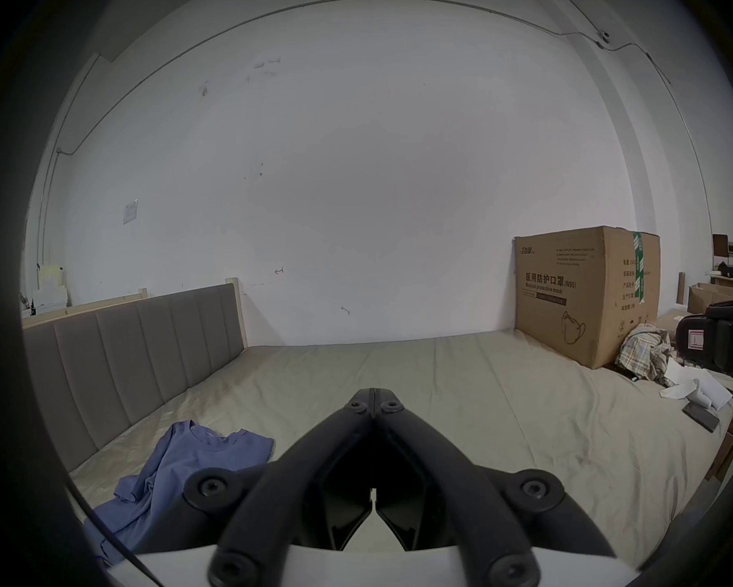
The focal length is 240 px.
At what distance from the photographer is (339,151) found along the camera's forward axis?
1.049 metres

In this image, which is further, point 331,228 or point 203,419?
point 331,228

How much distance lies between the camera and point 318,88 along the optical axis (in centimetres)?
99.3

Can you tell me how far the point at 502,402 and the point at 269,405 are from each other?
660mm

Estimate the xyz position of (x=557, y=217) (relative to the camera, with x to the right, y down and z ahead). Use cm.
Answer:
(108.6, -43.0, 100.3)

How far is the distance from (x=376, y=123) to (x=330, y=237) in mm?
658

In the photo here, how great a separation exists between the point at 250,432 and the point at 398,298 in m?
0.860

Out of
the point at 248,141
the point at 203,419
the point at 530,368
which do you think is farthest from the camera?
the point at 248,141

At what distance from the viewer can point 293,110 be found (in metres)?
1.021

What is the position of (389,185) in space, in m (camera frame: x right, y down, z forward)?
(0.109, -0.527, 1.063)

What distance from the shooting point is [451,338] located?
1079 millimetres

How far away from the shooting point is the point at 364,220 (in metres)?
1.097

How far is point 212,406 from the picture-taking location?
57.7 centimetres

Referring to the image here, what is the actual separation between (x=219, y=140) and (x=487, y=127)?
5.185 feet

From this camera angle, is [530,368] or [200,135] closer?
[530,368]

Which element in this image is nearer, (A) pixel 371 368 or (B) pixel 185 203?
(A) pixel 371 368

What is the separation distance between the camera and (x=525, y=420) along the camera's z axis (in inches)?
16.83

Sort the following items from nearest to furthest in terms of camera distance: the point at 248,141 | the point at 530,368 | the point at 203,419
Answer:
the point at 203,419, the point at 530,368, the point at 248,141

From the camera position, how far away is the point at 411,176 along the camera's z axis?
1.049m

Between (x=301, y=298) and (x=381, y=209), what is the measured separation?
1.947 feet

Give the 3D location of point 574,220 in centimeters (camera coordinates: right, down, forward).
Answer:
(123.8, -43.1, 98.9)

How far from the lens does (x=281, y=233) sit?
1.126m

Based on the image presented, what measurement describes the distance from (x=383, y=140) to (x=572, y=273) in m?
1.054
